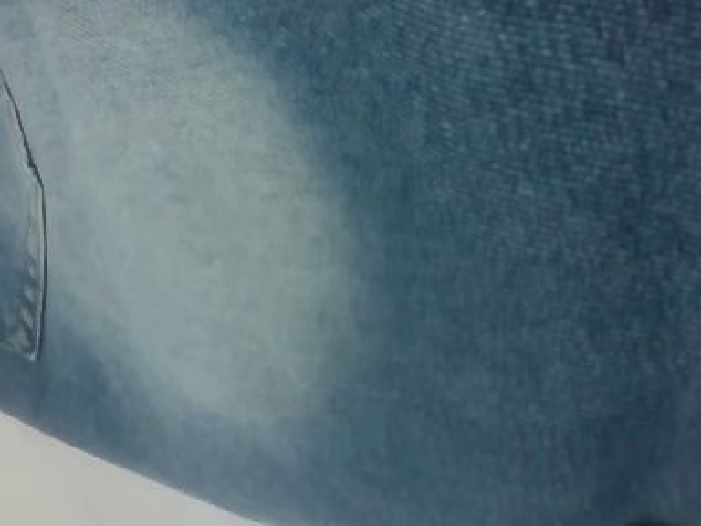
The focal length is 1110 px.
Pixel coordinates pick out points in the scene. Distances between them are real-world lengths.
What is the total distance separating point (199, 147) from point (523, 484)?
0.259ft

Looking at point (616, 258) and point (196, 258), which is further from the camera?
point (196, 258)

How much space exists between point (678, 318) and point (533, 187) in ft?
0.081

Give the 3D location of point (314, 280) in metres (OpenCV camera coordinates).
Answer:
(-0.006, 0.003, 0.185)

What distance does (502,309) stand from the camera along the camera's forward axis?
15.6 centimetres

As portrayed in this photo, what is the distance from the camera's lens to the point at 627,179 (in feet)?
0.456

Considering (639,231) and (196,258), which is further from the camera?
(196,258)

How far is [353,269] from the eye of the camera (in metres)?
0.178

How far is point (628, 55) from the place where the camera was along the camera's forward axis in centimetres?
13.2

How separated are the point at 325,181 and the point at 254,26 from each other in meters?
0.026

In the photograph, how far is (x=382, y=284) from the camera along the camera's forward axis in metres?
0.173

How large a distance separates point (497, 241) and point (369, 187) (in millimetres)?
24

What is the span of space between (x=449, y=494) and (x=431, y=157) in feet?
0.176

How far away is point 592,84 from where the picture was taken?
136 millimetres

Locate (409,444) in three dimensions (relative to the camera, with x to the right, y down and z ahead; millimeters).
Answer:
(9, 29, 177)

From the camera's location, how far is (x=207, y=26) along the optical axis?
0.177 metres

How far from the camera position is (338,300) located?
7.17 inches

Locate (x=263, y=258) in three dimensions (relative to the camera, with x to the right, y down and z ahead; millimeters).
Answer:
(-15, -1, 192)

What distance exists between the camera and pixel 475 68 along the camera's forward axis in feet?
0.472

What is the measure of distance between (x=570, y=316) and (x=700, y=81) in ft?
0.118
